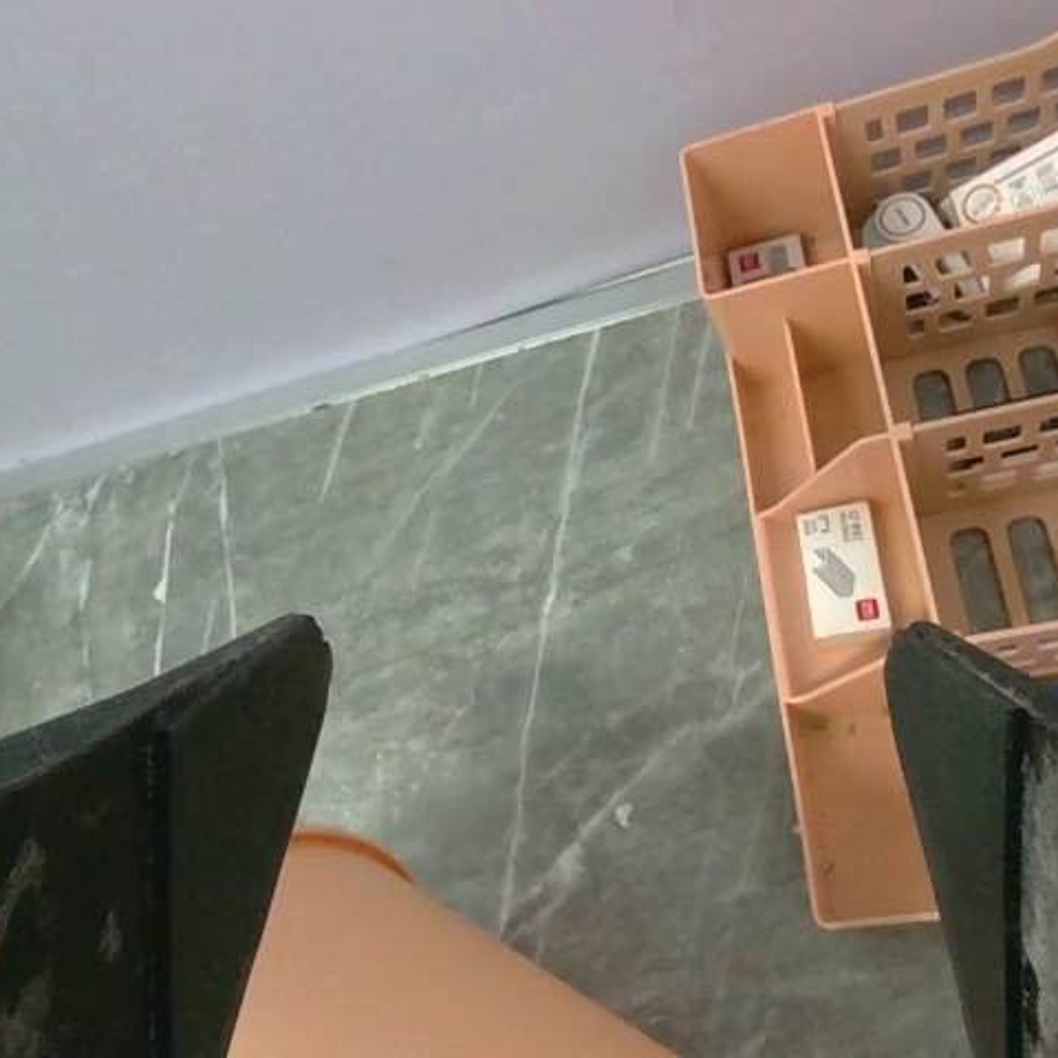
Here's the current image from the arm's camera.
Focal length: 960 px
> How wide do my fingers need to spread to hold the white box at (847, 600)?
3.0cm.
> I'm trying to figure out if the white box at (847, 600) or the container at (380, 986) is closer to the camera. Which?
The container.
